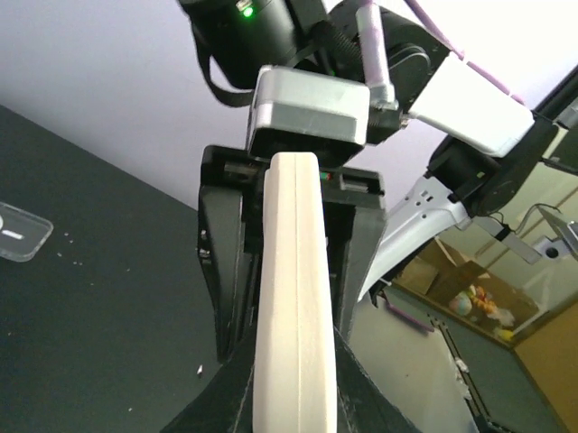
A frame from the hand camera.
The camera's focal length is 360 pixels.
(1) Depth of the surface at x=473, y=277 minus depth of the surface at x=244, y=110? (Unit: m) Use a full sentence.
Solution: The camera's distance to the surface at x=473, y=277 is greater than its distance to the surface at x=244, y=110 by 2.45 metres.
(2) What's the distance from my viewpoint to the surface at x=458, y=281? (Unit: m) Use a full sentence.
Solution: The image puts the surface at x=458, y=281 at a depth of 3.15 metres.
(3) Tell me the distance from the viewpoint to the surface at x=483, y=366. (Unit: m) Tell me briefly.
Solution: The depth at the surface at x=483, y=366 is 2.84 metres.
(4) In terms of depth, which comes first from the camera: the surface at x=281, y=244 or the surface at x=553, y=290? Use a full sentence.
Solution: Between the surface at x=281, y=244 and the surface at x=553, y=290, the one more in the foreground is the surface at x=281, y=244.
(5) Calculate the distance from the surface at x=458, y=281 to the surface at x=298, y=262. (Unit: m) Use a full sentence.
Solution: Going straight from the surface at x=458, y=281 to the surface at x=298, y=262 covers 3.47 metres.
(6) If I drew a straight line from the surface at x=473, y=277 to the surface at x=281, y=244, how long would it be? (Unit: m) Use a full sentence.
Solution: As the crow flies, the surface at x=473, y=277 to the surface at x=281, y=244 is 3.50 metres.
